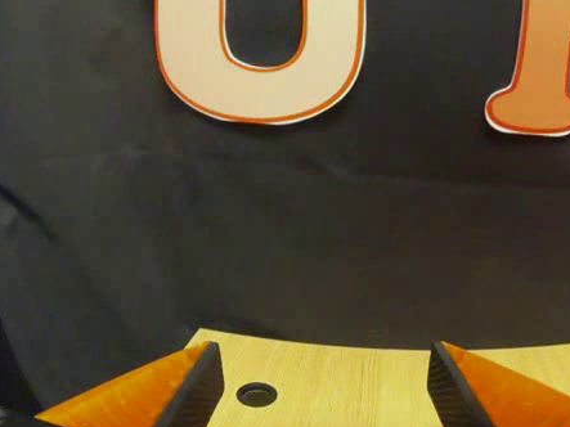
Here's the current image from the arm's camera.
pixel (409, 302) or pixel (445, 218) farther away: Pixel (409, 302)
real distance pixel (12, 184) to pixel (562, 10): 30 inches
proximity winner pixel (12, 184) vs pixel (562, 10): Pixel (562, 10)
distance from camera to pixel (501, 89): 15 inches
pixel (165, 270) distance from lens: 25 inches
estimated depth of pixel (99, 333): 25 inches
